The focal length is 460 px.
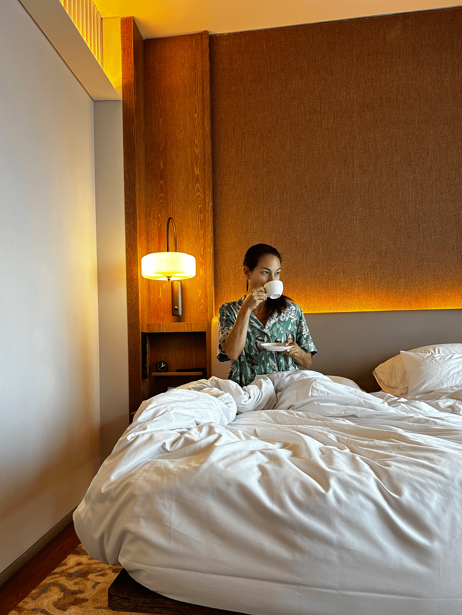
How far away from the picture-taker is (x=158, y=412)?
1.31 m

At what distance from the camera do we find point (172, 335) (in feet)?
10.7

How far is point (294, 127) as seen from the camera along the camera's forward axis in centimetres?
326

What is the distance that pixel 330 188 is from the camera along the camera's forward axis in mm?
3207

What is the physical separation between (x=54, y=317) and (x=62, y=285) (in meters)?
0.20

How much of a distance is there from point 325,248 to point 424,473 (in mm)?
2363

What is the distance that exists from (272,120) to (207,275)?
1.20 meters

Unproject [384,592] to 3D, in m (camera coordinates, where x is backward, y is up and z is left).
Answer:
(-0.85, -0.53, -0.28)

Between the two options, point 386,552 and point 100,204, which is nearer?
point 386,552

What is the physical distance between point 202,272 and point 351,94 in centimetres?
162

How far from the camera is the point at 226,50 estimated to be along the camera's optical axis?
335cm

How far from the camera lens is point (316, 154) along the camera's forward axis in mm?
3230

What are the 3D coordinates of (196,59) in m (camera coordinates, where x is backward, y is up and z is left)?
(-3.32, 1.78, 0.25)

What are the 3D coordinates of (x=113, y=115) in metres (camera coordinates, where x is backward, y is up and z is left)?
(-3.04, 1.26, 0.77)

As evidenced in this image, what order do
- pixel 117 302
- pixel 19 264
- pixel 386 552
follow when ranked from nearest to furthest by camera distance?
pixel 386 552 → pixel 19 264 → pixel 117 302

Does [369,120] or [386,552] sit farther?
[369,120]

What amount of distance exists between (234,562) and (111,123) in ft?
9.31

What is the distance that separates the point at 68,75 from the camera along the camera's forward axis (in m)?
2.63

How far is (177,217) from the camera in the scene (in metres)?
3.30

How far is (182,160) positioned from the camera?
10.8 ft

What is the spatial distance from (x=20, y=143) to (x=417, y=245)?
245 centimetres

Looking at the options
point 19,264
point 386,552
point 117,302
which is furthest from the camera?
point 117,302

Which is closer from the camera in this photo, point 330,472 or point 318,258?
point 330,472
